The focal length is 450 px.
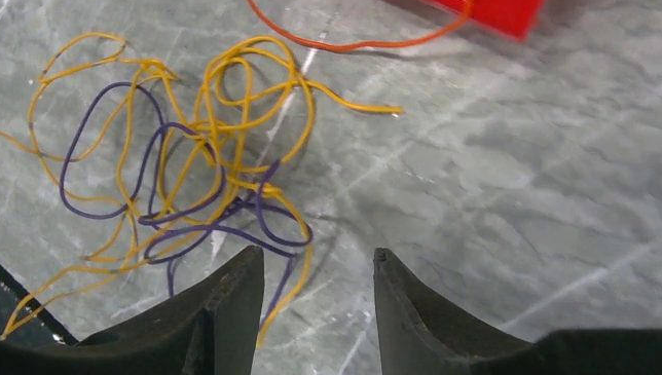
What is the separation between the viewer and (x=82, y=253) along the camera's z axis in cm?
25.0

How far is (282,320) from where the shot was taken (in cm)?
20.3

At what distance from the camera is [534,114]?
156mm

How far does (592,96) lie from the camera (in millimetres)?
149

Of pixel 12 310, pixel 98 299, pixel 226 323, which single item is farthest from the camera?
pixel 12 310

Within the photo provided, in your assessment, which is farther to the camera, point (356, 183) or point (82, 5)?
point (82, 5)

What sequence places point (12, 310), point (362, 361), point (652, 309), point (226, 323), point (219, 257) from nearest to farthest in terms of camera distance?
1. point (226, 323)
2. point (652, 309)
3. point (362, 361)
4. point (219, 257)
5. point (12, 310)

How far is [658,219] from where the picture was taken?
0.474 feet

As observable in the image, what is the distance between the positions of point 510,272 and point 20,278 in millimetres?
283

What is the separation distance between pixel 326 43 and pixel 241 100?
0.153ft

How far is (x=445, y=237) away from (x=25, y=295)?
260 millimetres

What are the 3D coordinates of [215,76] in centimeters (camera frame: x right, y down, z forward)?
(-5.3, -5.1, 20.6)

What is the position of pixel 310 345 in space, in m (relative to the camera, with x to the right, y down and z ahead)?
(-0.009, 0.071, 0.199)

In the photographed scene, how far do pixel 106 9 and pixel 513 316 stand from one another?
236 millimetres

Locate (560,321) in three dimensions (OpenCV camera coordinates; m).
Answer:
(0.083, 0.048, 0.158)

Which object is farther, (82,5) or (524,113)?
(82,5)

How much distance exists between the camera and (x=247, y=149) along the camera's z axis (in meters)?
0.202

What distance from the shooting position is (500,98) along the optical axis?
16.0 centimetres

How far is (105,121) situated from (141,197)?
45 mm

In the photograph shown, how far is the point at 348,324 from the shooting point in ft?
0.625

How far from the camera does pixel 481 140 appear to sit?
0.163 meters

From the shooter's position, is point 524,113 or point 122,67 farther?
point 122,67

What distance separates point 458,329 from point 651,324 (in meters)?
0.112
